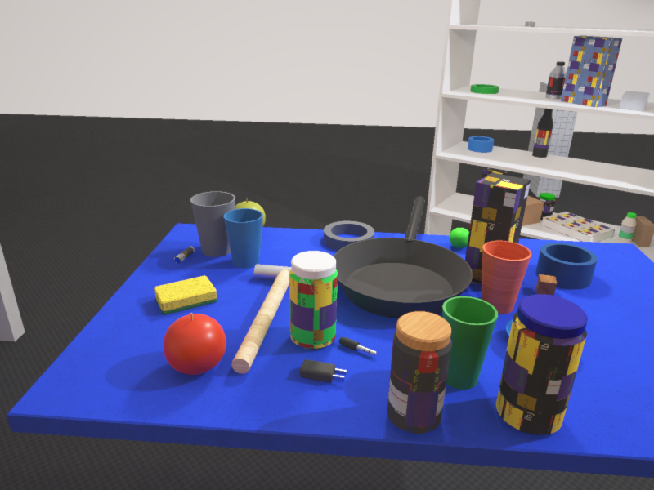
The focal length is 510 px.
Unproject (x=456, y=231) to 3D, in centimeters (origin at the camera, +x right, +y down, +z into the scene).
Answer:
(26.1, -2.7, 103.2)

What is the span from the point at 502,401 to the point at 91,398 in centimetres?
49.9

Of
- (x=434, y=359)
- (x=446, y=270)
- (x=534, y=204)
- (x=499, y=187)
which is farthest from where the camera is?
(x=534, y=204)

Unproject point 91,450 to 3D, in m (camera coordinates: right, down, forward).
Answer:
(-0.635, 0.554, 1.381)

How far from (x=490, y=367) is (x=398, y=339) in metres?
0.213

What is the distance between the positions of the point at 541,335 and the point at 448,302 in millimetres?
137

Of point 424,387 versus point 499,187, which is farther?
point 499,187

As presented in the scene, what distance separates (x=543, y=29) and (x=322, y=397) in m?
1.687

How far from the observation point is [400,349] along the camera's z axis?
21.73 inches

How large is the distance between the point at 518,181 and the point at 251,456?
3.261ft

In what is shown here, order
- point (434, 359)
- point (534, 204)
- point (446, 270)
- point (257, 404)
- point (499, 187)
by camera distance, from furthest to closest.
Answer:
1. point (534, 204)
2. point (446, 270)
3. point (499, 187)
4. point (257, 404)
5. point (434, 359)

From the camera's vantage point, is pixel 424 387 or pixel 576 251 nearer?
pixel 424 387

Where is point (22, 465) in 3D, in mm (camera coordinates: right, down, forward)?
(-792, 573, 1333)

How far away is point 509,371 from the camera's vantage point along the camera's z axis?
1.912ft

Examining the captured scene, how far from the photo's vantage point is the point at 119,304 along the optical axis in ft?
2.740

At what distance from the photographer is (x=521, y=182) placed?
0.853 metres

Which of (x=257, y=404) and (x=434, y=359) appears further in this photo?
(x=257, y=404)

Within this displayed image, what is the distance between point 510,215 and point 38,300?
1934mm

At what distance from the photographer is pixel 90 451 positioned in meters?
1.378

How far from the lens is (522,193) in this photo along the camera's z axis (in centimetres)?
84.9

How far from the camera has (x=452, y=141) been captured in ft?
7.632

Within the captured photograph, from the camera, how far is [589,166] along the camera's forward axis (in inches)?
81.83

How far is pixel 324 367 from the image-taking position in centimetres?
67.2
